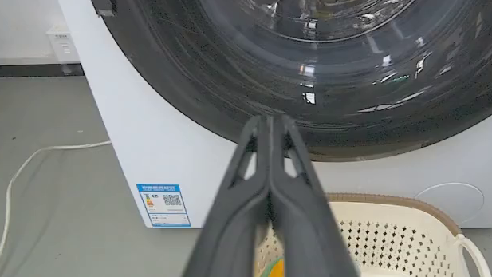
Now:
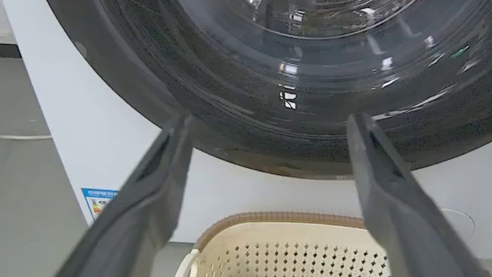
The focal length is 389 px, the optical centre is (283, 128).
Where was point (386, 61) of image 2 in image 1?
[385, 59]
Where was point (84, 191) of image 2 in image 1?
[139, 187]
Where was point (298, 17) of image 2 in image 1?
[312, 24]
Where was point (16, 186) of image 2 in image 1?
[73, 189]
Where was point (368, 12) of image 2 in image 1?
[369, 17]
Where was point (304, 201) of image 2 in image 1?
[327, 184]
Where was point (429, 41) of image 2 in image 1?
[420, 41]
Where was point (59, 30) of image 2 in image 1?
[116, 53]
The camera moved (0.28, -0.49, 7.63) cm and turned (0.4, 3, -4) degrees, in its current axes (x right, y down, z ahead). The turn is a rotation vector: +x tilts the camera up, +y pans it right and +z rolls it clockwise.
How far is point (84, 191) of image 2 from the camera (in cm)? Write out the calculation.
In image 1: (139, 187)
Lens distortion: small
Corrected for the turn = (139, 187) rotated by (-0.4, -3, 4) degrees = (111, 180)
Parallax in x = 111 - 84 = 27 px
Pixels from centre = 111 - 283 = -172 px
Depth = (focal length · move right - pixels from centre · move ahead) / parallax = (389 · 0.28 - (-172) · 7.63) / 27 = (108.92 - (-1312.36)) / 27 = 1421.28 / 27 = 52.6 cm
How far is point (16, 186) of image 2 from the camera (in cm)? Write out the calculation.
In image 1: (73, 189)
Lens distortion: too large to triangulate
Estimated depth ≈ 69.4 cm
